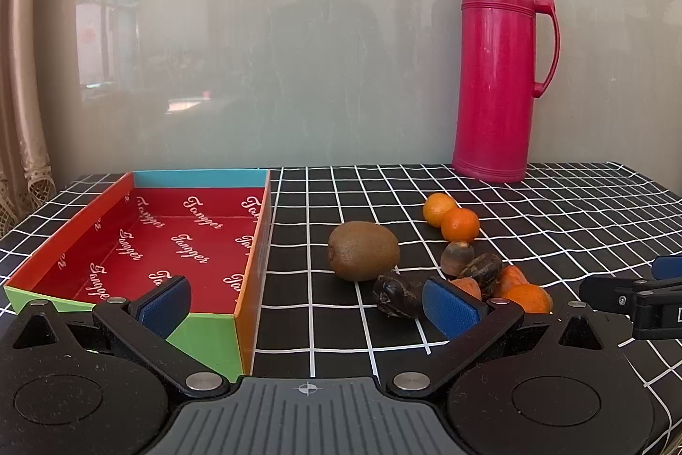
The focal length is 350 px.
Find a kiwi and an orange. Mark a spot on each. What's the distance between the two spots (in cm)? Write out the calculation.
Kiwi: pixel (362, 250), depth: about 26.4 cm
Orange: pixel (438, 205), depth: about 35.2 cm
Difference in the image plane: about 10.0 cm
Depth difference = 35.2 - 26.4 = 8.8 cm
Straight-line distance = sqrt(difference in the image plane^2 + depth difference^2) = sqrt(10.0^2 + 8.8^2) = 13.3 cm
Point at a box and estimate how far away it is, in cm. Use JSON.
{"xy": [157, 226], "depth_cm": 36.5}
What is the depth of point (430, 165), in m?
0.57
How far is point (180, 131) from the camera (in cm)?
57.8
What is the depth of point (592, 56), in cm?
52.4
